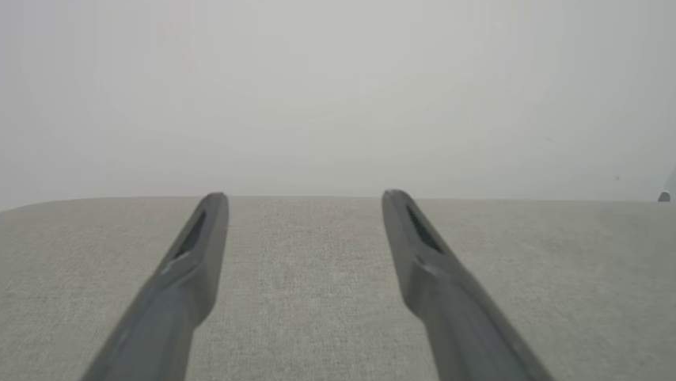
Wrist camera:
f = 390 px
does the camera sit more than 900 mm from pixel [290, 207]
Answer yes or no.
no

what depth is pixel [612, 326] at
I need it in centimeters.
29 cm

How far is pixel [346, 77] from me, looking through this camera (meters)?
0.53 m

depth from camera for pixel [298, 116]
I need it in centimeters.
55 cm

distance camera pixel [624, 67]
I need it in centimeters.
59 cm

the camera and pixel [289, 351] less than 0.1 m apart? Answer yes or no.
no

